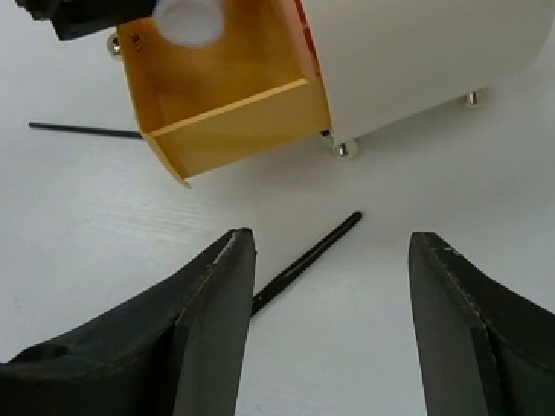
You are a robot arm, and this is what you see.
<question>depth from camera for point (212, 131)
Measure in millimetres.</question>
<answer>380 millimetres</answer>
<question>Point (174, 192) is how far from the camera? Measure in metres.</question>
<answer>0.549 metres</answer>
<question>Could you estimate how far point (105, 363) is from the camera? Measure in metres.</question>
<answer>0.071 metres</answer>
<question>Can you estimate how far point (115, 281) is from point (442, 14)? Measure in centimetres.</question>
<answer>34.8 centimetres</answer>
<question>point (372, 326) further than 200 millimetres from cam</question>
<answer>yes</answer>
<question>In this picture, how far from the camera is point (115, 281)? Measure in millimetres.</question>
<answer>529 millimetres</answer>
